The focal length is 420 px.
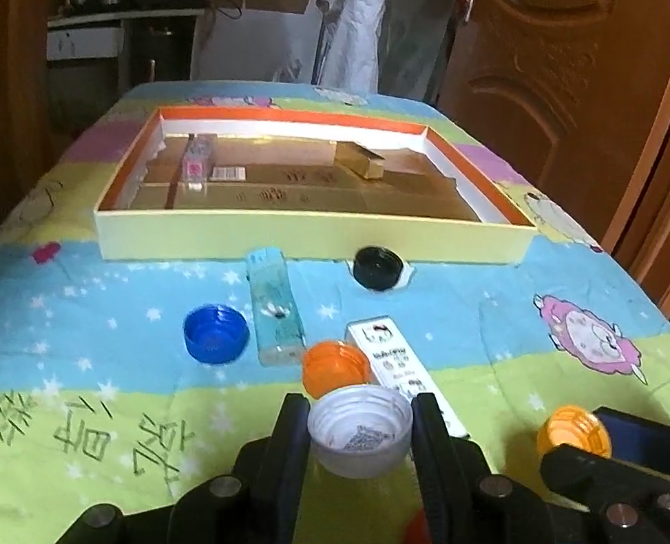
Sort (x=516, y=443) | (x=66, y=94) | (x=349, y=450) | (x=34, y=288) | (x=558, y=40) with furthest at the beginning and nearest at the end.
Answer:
(x=66, y=94), (x=558, y=40), (x=34, y=288), (x=516, y=443), (x=349, y=450)

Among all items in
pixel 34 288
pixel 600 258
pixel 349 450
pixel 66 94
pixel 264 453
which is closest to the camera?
pixel 264 453

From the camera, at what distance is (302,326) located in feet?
0.703

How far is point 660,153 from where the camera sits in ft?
1.754

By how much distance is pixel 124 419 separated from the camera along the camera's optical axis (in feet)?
0.495

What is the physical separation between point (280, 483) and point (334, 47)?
1.705 meters

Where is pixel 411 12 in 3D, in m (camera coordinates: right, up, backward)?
(0.362, 1.321, -1.829)

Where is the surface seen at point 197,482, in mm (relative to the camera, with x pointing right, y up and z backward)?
(-52, -77, -137)

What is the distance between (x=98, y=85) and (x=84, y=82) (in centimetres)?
7.6

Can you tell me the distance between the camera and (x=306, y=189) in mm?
331

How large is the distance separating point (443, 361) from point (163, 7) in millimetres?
1788

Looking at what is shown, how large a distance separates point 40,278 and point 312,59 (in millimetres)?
2217

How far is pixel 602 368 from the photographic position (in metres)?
0.221

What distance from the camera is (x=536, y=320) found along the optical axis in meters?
0.249

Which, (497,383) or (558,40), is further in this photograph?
(558,40)

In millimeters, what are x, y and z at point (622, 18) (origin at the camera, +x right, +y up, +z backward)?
(498, 467, -523)

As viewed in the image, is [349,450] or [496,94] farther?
[496,94]

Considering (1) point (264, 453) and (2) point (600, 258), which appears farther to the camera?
(2) point (600, 258)

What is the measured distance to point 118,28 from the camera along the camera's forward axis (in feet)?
4.411

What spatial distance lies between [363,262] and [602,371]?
16.5cm

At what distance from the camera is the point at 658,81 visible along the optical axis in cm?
47.9

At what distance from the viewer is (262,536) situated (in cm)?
6.9

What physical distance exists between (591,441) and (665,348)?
0.655 ft
